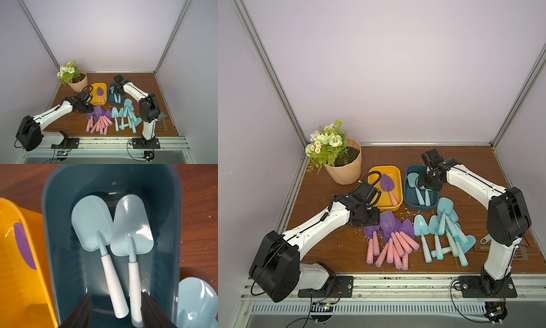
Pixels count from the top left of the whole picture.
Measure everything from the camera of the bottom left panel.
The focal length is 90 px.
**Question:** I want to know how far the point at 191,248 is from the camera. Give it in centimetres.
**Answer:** About 15.3 centimetres

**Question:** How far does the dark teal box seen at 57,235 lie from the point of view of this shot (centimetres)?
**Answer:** About 14.2 centimetres

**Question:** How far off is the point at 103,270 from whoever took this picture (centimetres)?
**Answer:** About 18.8 centimetres

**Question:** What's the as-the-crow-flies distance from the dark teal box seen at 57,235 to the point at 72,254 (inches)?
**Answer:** About 1.8 inches

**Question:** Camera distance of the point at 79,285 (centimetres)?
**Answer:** About 18.0 centimetres

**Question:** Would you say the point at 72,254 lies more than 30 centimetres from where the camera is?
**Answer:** No

